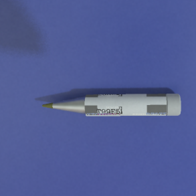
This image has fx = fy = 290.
Operator: What's the camera depth reading for the marker @ (122, 104) in cm?
Robot: 22.4 cm
Operator: What's the camera depth reading for the spot at pixel (124, 189) in cm?
Robot: 27.1 cm
Operator: What's the camera depth reading for the spot at pixel (24, 0) in cm?
Robot: 22.2 cm
Operator: What's the camera depth reading for the spot at pixel (112, 18) in cm?
Robot: 21.8 cm
Operator: What's the camera depth reading for the spot at pixel (41, 5) in cm?
Robot: 22.1 cm
Operator: What's the camera depth reading for the spot at pixel (66, 81) in cm?
Robot: 24.1 cm
